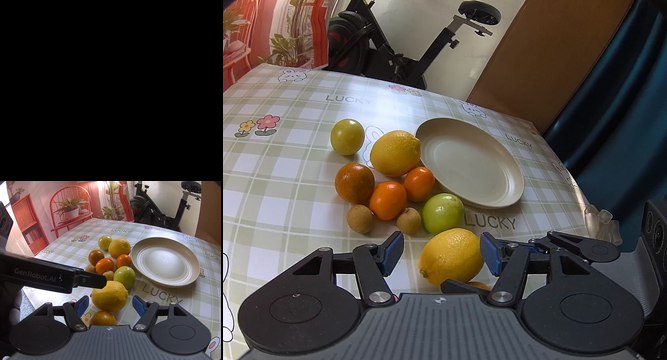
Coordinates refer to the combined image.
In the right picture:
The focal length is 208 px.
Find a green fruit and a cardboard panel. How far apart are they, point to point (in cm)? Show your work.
Green fruit: pixel (443, 213), depth ≈ 21.0 cm
Cardboard panel: pixel (542, 61), depth ≈ 53.0 cm
Difference across the image ≈ 55.4 cm
Depth difference = 53.0 − 21.0 = 32.0 cm
Straight-line distance = √(difference across the image² + depth difference²) = √(55.4² + 32.0²) = 64.0 cm
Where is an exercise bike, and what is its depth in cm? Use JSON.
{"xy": [400, 55], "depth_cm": 79.5}
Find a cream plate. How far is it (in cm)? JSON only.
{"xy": [512, 177], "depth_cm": 34.7}
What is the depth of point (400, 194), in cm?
21.1
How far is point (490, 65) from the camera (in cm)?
59.9
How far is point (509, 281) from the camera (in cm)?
6.8
